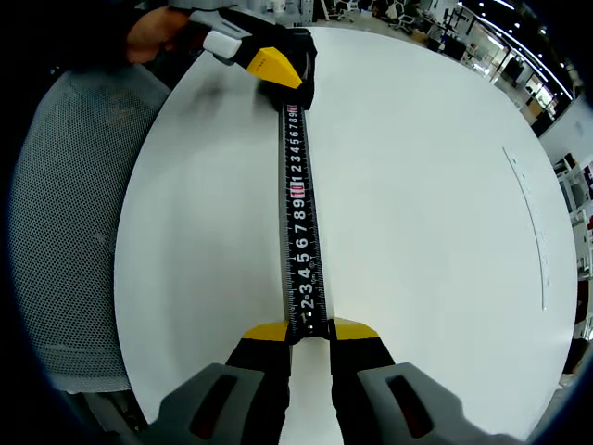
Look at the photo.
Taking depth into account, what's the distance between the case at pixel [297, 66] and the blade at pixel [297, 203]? Around 0.131 metres.
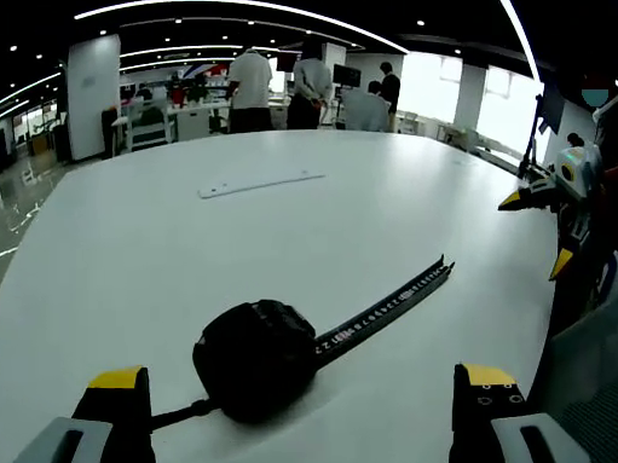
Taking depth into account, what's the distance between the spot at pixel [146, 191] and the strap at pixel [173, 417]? Around 0.470 metres.
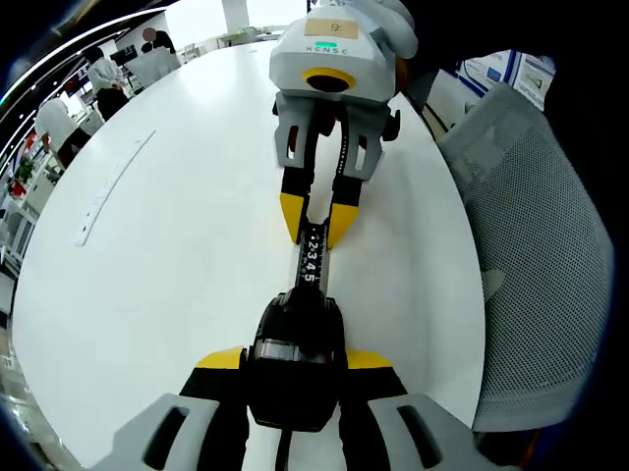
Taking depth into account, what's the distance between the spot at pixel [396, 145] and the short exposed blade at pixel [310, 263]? Around 0.235 metres.
